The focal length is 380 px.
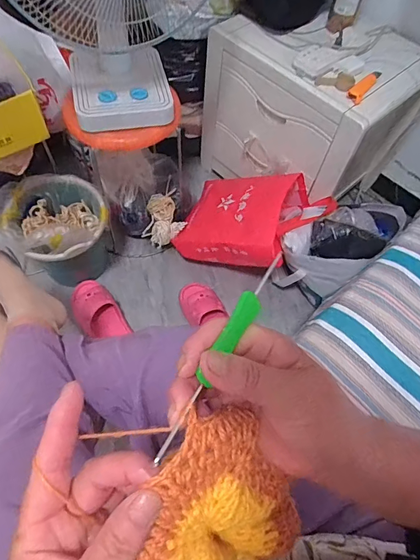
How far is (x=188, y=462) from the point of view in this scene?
0.198 meters

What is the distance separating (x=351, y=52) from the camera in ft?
3.455

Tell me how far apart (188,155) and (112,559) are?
141.0cm

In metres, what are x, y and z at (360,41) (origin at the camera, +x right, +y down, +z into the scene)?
(0.425, -0.673, 1.085)

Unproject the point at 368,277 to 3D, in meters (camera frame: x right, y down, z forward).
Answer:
(0.264, -0.004, 0.639)

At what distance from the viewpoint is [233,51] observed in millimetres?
1054

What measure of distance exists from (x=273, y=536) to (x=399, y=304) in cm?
43.6

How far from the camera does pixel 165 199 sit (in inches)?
45.73

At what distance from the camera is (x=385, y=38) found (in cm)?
109.4

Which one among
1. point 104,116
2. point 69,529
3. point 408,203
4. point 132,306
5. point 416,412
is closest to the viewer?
point 69,529

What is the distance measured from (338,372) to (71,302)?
2.635 feet

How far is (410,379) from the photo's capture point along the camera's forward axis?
0.547 meters

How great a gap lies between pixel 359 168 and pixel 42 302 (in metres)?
1.176

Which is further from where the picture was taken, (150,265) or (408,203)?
(408,203)

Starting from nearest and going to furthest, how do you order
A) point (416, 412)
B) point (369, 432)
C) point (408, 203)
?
point (369, 432)
point (416, 412)
point (408, 203)

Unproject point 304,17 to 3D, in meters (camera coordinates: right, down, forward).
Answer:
(0.273, -0.755, 1.107)

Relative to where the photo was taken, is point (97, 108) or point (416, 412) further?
point (97, 108)

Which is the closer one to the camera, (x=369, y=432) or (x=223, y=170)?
(x=369, y=432)

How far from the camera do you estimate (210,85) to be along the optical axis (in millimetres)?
1210

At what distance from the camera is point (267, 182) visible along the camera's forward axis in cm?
109.9

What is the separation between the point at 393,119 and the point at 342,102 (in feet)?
1.536

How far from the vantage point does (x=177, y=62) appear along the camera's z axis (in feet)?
4.028

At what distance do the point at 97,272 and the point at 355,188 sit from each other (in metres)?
0.963
